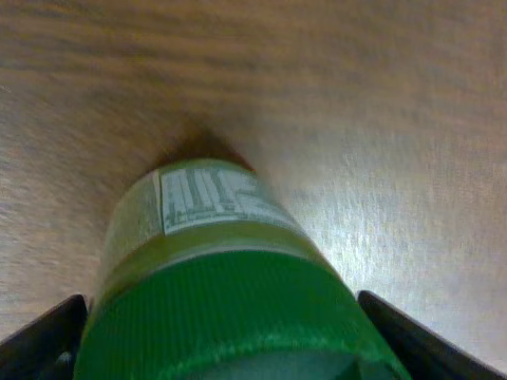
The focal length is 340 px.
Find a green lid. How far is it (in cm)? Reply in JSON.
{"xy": [245, 315], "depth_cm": 5.5}
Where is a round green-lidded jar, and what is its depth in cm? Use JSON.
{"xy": [226, 305], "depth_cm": 5.7}
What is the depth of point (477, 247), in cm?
16.9
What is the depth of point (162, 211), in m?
0.088
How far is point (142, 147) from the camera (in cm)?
11.9
